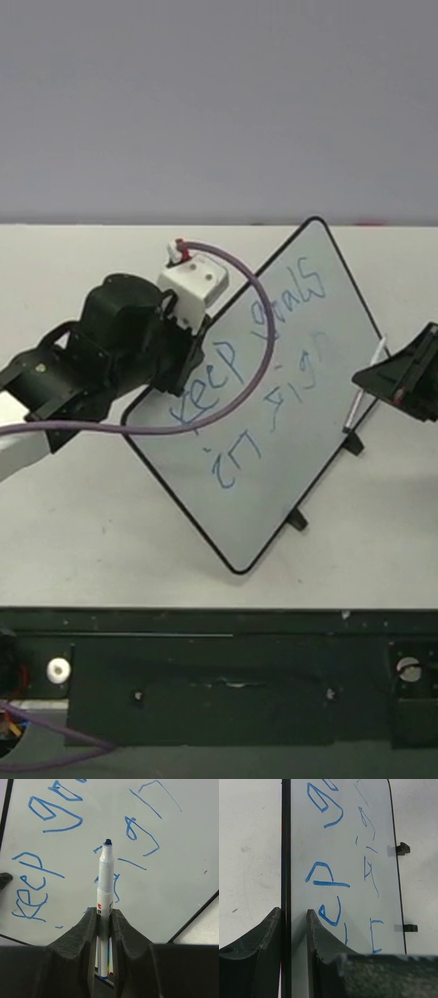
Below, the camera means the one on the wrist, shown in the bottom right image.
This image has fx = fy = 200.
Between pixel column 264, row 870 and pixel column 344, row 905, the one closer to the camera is pixel column 344, row 905.
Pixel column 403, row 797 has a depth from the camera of 43.8 cm.
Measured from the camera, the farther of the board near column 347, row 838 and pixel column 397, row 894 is pixel column 397, row 894.
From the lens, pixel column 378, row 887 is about 30.4 cm away.
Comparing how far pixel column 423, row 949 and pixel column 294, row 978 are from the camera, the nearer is pixel column 294, row 978.
